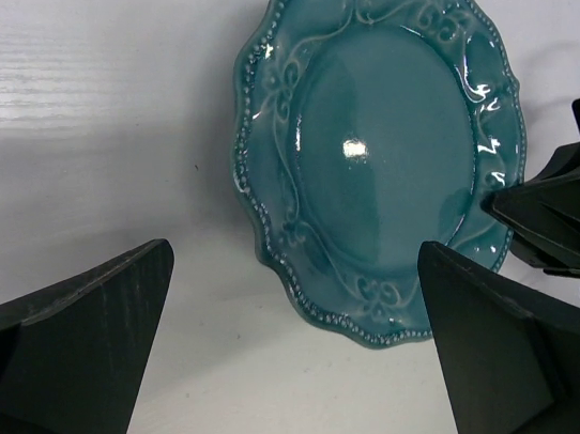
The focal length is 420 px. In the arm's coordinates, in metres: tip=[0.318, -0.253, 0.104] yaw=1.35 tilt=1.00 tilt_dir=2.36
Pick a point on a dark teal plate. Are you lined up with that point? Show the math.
Dark teal plate: at (380, 125)
Going straight down, the gripper lands at: (264, 241)
Error right in the image ≈ 0.079 m
Error up in the image ≈ 0.050 m
Image right, in the arm's axes = (cos(yaw), sin(yaw)) = (cos(1.35), sin(1.35)) = (0.219, 0.976)
Image up, in the arm's axes = (-sin(yaw), cos(yaw)) = (-0.976, 0.219)
Move = error right × image right + error up × image up = 0.079 × (0.219, 0.976) + 0.050 × (-0.976, 0.219) = (-0.031, 0.088) m
Goal = tip + move = (0.318, -0.253) + (-0.031, 0.088) = (0.287, -0.165) m
Distance to move = √((-0.031)² + 0.088²) = 0.093 m
Lined up (within 0.02 m)? 0.093 ≥ 0.02, so no
